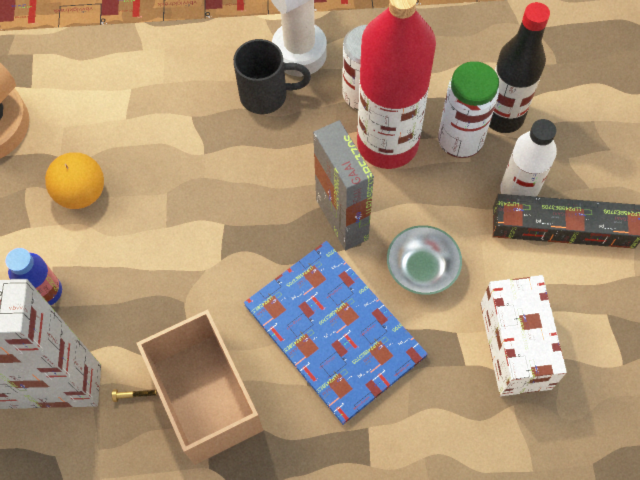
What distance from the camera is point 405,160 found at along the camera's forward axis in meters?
1.233

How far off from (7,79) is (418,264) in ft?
1.984

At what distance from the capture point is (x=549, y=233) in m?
1.169

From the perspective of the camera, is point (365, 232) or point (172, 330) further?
point (365, 232)

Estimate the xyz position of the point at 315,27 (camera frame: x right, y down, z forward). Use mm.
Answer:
(-7, -312, 1300)

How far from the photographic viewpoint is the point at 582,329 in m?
1.143

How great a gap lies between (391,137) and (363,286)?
0.199 meters

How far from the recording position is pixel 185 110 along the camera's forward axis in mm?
1287

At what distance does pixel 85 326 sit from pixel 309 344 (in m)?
0.294

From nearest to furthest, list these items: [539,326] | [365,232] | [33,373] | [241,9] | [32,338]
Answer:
[32,338], [33,373], [539,326], [365,232], [241,9]

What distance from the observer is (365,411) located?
1104mm

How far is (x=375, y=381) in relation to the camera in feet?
3.629

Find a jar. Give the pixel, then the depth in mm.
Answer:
(468, 109), 1129 mm

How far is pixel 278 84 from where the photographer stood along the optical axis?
48.60 inches

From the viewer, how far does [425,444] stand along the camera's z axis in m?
1.086

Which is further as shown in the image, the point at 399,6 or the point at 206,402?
the point at 206,402

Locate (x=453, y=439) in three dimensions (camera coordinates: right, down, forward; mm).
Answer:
(164, 245, 1088)

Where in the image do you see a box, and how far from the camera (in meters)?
(522, 336), 1.056 meters

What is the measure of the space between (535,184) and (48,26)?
142.8 centimetres
